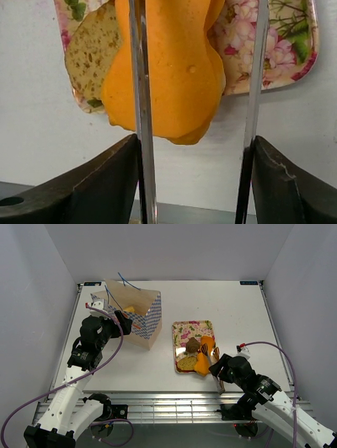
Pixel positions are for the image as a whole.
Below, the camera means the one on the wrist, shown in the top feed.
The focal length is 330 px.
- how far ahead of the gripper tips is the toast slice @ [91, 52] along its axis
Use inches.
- 4.4 inches.
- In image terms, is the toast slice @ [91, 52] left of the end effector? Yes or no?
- Yes.
